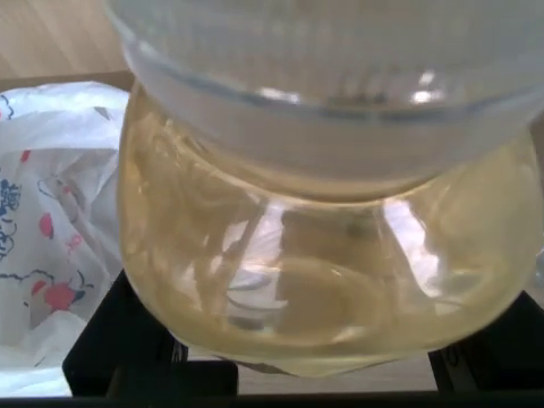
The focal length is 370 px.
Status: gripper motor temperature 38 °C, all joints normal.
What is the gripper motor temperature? 38 °C
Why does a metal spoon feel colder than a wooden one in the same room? Metal conducts heat away from your hand faster than wood does.
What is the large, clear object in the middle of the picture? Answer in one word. Container
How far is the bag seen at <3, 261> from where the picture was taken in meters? 0.378 m.
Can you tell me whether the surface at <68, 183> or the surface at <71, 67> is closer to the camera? The surface at <68, 183>.
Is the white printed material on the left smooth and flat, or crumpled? Crumpled
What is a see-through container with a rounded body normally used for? It is normally used for holding or storing things such as liquids or food.
